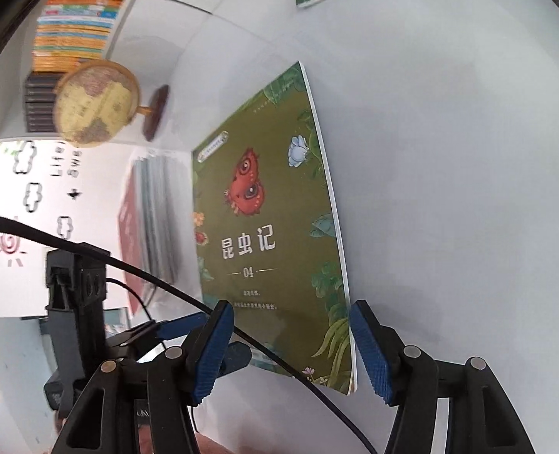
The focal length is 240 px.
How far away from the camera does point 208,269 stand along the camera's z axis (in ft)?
0.745

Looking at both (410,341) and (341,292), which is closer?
(410,341)

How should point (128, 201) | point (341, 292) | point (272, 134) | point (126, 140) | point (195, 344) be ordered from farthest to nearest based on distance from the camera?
point (126, 140) → point (128, 201) → point (272, 134) → point (341, 292) → point (195, 344)

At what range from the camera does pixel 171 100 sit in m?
0.385

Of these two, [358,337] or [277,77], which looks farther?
[277,77]

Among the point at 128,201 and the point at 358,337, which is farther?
the point at 128,201

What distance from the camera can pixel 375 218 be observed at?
111 millimetres

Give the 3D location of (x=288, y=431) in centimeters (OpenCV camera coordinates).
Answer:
(0.6, 17.9, 14.9)

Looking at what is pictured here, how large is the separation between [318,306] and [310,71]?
160mm

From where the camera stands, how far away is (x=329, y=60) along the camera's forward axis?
0.132m

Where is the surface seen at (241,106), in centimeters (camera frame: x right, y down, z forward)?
(-3.6, -11.4, 19.9)

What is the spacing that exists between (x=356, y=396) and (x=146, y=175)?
393 millimetres

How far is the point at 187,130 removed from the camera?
0.293m

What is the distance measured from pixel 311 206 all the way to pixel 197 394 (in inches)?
4.42

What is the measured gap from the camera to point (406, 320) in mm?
96

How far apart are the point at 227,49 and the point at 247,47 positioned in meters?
0.056

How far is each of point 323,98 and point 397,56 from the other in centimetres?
5.7

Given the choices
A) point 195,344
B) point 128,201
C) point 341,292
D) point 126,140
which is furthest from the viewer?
point 126,140

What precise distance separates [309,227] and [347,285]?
0.040 meters

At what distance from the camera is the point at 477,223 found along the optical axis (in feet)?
0.241

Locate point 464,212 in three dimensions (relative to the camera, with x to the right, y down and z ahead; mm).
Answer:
(78, -8, 78)

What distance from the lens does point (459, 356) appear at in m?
0.073

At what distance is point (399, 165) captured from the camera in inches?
3.98
